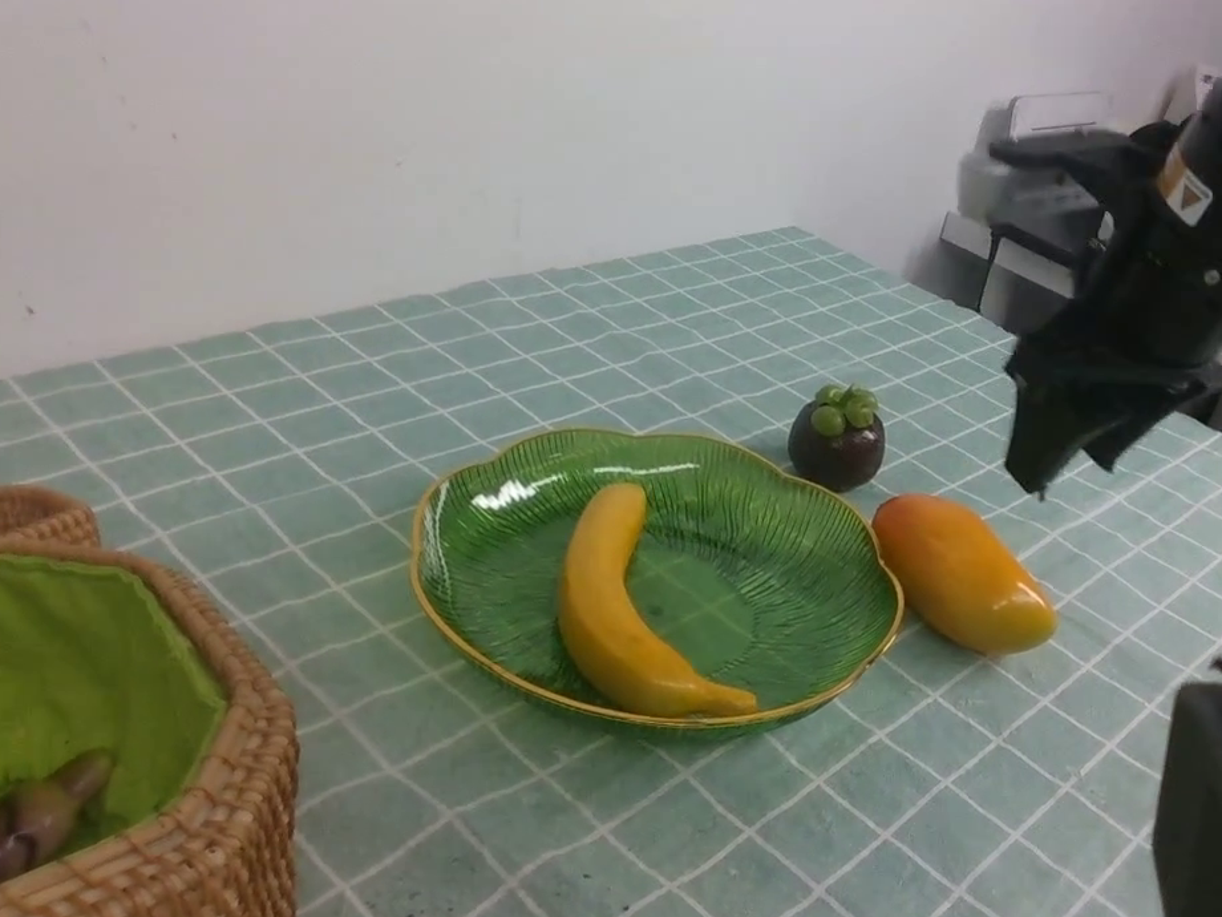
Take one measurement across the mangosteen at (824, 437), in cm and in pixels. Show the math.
Actual span ≈ 6.5 cm
Edges: (788, 437), (883, 437)
Apparent span = 883 - 788 = 95 px
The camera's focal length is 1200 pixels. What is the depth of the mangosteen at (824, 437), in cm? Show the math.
Depth = focal length × actual span / apparent span = 1200 × 6.5 / 95 = 82.1 cm
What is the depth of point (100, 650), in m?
0.425
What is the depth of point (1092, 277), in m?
0.474
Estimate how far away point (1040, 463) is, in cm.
50.9
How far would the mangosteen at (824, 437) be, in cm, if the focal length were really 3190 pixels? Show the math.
Depth = focal length × actual span / apparent span = 3190 × 6.5 / 95 = 218.3 cm
